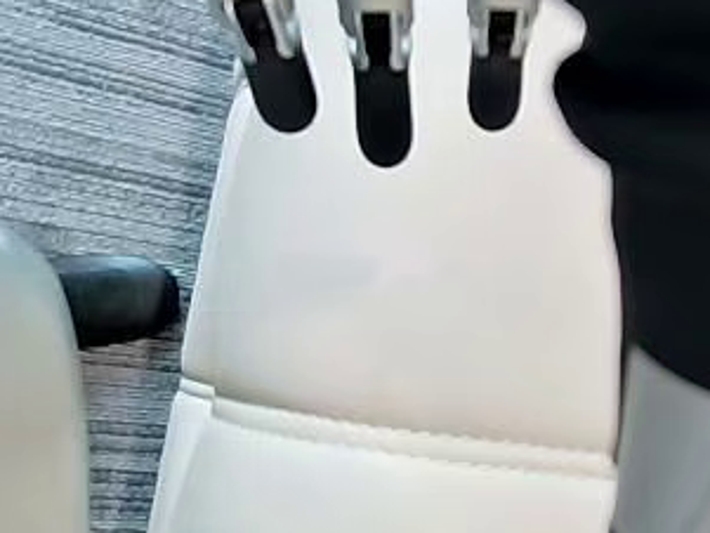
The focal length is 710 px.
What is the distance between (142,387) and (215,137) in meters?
0.21

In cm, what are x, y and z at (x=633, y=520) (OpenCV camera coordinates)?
(2.9, 2.7, 7.1)

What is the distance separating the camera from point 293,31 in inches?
6.17

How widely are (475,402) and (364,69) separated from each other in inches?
5.12

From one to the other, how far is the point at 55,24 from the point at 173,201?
16.1 cm

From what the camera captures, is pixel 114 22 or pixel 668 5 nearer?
pixel 668 5

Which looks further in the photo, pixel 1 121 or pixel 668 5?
pixel 1 121

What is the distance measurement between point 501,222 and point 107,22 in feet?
1.54

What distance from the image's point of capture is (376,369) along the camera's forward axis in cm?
25.8

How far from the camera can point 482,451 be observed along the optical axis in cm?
24.5

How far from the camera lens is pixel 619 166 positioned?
0.06m

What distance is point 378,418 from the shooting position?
0.836 feet

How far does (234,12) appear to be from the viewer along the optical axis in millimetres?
148

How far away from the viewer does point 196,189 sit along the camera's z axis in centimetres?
61.2

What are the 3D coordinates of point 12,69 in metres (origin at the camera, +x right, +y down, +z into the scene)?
(-0.257, -0.151, 0.583)

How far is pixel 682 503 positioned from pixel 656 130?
37mm

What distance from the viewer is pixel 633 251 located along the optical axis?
6.1 centimetres

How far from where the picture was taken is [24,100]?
582 millimetres

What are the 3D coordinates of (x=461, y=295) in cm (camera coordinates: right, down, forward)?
(3.9, 1.0, 25.4)
